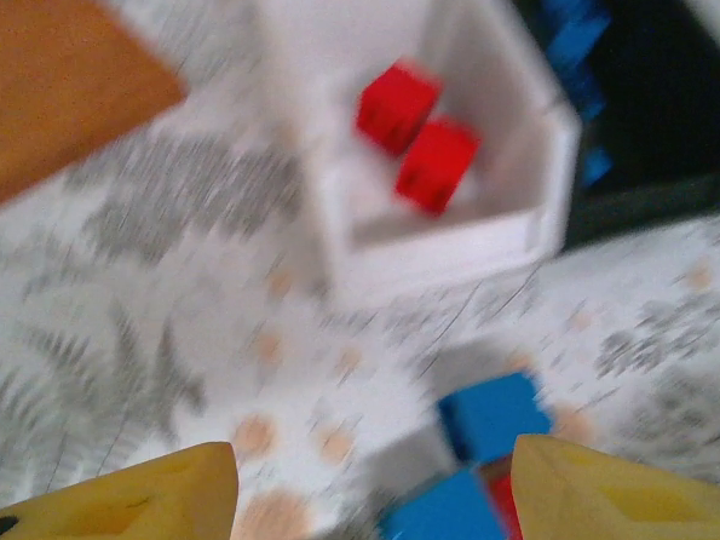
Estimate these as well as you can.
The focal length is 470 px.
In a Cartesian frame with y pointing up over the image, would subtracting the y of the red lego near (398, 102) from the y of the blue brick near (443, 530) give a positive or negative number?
negative

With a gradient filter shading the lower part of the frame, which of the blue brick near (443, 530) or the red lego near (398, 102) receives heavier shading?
the blue brick

